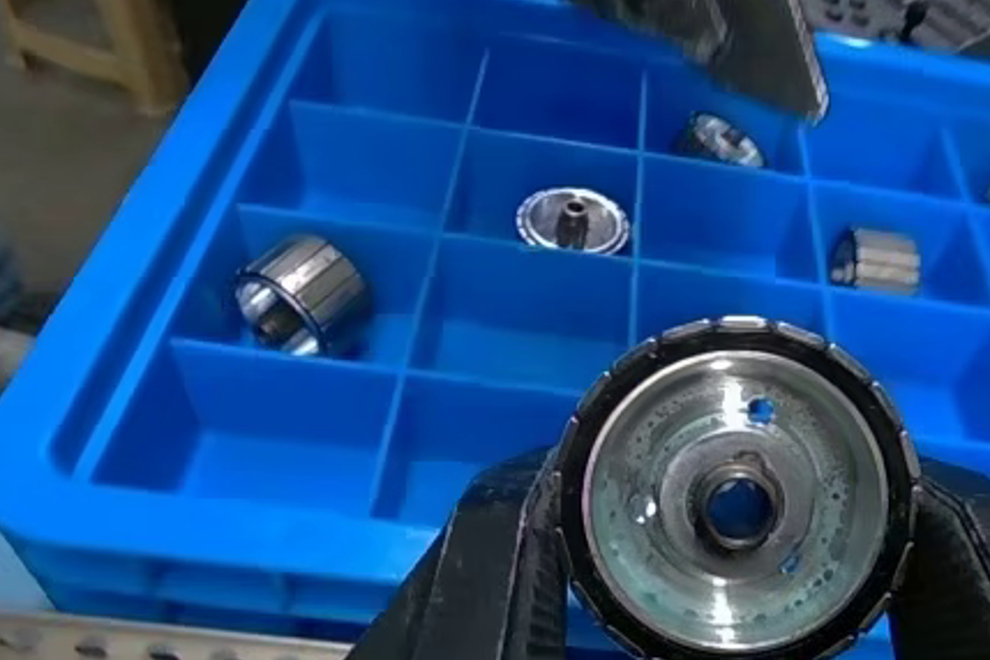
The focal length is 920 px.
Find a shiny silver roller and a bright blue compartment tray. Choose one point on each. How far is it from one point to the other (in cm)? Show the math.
Shiny silver roller: at (301, 296), depth ≈ 22.9 cm
Bright blue compartment tray: at (183, 474), depth ≈ 21.4 cm
Difference across the image ≈ 4.9 cm
Depth difference = 22.9 - 21.4 = 1.5 cm
Straight-line distance = sqrt(difference across the image^2 + depth difference^2) = sqrt(4.9^2 + 1.5^2) = 5.1 cm
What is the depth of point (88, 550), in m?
0.163
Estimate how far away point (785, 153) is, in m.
0.321
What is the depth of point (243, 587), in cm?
16.9
